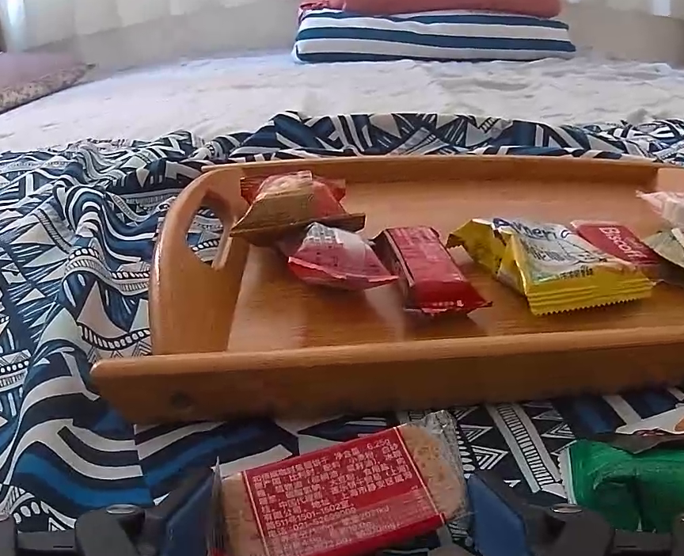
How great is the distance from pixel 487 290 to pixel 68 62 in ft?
5.264

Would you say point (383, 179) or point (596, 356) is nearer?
point (596, 356)

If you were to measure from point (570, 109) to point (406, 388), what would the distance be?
0.650 m

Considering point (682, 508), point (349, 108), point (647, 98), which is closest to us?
point (682, 508)

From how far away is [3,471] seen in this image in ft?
0.557

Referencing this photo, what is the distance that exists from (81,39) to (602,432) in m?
1.795

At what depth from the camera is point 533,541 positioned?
89mm

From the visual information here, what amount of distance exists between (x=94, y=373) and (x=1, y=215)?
1.073 feet

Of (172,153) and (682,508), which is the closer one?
(682,508)

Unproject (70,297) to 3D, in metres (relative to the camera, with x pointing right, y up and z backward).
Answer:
(-0.118, -0.006, -0.238)

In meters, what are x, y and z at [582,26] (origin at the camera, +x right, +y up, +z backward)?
(0.695, 0.754, -1.527)

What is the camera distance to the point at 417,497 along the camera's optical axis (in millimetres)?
141

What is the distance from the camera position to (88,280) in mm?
255

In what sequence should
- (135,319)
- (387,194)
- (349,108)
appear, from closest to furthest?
(135,319), (387,194), (349,108)

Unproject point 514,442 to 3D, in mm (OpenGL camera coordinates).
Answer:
(58, -54, -187)

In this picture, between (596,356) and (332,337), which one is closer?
(596,356)

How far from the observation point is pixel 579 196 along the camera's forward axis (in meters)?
0.389

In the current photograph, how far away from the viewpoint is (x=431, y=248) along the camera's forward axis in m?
0.274

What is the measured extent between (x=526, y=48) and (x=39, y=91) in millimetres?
1180

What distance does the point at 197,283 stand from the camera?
0.249 metres

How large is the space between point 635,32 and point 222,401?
1.800 metres

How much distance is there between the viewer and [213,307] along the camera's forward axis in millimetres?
247

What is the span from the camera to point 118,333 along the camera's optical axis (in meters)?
0.253
